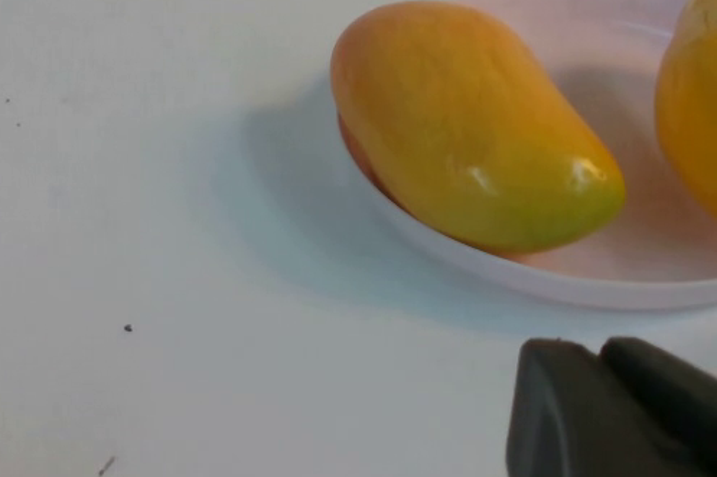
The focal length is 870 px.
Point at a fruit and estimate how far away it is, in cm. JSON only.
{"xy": [455, 116], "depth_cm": 27.0}
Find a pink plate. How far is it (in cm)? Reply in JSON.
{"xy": [599, 35], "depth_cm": 38.3}
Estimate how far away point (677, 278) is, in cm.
28.3
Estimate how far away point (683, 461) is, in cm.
8.1
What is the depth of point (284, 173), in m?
0.342
